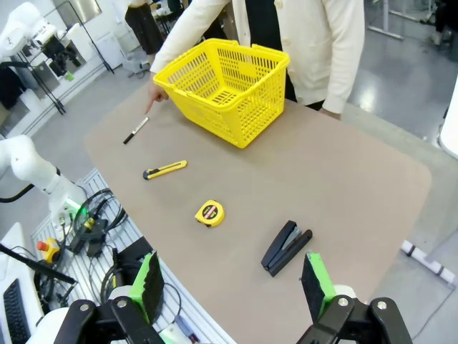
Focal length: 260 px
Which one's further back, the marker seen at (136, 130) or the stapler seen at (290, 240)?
The marker is further.
